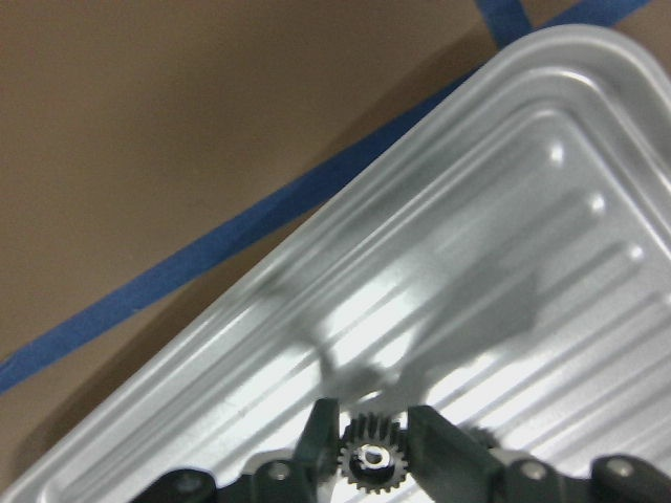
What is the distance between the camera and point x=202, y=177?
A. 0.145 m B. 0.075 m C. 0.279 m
A. 0.145 m
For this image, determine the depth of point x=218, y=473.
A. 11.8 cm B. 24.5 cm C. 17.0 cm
C. 17.0 cm
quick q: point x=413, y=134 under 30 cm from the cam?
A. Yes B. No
A. Yes
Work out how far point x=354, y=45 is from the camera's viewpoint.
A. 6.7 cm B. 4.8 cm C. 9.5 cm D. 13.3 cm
D. 13.3 cm
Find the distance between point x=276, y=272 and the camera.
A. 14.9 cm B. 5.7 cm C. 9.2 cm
A. 14.9 cm
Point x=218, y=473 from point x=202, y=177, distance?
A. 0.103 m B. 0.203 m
A. 0.103 m
